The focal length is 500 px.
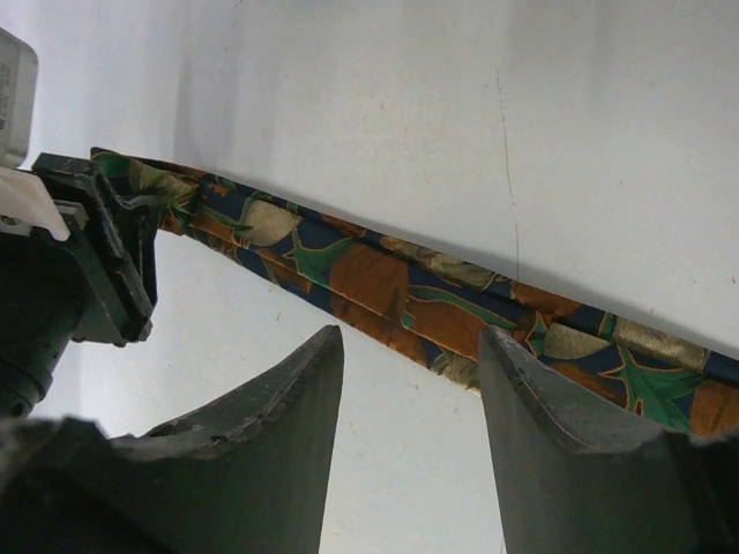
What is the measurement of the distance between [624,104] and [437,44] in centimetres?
9.9

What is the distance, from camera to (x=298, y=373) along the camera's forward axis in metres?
0.106

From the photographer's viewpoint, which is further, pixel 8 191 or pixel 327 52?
pixel 327 52

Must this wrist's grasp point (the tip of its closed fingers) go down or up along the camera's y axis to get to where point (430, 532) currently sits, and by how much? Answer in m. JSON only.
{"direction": "down", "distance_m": 0.120}

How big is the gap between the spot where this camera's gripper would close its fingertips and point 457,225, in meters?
0.115

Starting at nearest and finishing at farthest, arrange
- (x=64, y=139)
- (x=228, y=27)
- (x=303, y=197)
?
1. (x=303, y=197)
2. (x=228, y=27)
3. (x=64, y=139)

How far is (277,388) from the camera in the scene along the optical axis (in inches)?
3.84

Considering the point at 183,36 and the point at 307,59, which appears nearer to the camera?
the point at 307,59

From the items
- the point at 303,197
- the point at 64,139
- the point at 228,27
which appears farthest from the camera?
the point at 64,139

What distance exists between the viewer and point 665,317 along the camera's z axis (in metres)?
0.202

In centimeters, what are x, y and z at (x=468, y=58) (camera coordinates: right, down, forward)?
(5.0, -10.9, 24.4)

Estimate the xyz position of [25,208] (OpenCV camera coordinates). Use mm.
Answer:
(-114, -23, 174)

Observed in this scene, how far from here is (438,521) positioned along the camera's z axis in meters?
0.262

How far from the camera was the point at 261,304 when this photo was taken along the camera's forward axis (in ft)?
1.055

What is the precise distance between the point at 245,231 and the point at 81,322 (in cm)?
10.7

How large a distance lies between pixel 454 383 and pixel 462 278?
55 mm

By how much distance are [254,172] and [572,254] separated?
0.200 metres

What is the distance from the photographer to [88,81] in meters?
0.407

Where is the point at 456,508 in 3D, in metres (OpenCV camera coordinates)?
(0.046, 0.121, 0.257)

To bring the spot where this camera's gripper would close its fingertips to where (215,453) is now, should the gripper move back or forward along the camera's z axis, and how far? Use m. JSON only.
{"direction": "back", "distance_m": 0.087}

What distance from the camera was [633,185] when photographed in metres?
0.207

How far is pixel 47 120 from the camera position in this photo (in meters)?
0.438

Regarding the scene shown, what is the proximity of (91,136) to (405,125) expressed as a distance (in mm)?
279

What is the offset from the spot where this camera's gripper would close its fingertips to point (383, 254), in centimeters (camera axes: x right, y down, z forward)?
(-0.4, -3.0, 11.5)

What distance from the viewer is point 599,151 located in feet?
0.701

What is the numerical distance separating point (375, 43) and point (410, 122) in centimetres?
5.0

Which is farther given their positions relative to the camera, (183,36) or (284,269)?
(183,36)
